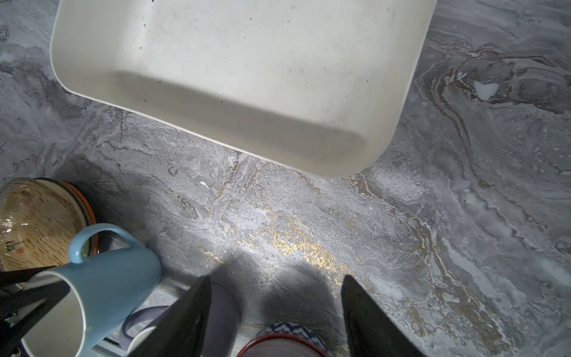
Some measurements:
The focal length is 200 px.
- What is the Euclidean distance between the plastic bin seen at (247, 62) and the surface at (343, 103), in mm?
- Best guess: 130 mm.
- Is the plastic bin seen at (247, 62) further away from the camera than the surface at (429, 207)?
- yes
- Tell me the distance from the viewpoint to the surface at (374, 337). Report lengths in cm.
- 6.5 cm from the camera.
